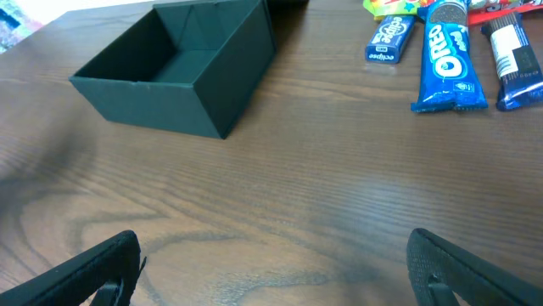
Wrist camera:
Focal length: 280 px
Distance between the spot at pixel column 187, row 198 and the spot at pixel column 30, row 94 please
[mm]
Taking depth into account, the spot at pixel column 187, row 198 and the spot at pixel column 30, row 94 are 474mm apart.
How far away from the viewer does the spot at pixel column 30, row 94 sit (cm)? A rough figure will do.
From the lens, the spot at pixel column 30, row 94 is about 52cm away.
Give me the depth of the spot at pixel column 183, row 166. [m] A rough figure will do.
Relative to the camera, the spot at pixel column 183, row 166 sits at a depth of 0.30m.
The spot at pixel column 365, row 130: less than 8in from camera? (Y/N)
N
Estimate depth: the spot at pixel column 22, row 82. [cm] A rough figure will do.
From the lens, the spot at pixel column 22, row 82 is about 56cm away.
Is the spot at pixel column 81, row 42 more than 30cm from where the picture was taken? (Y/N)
Y
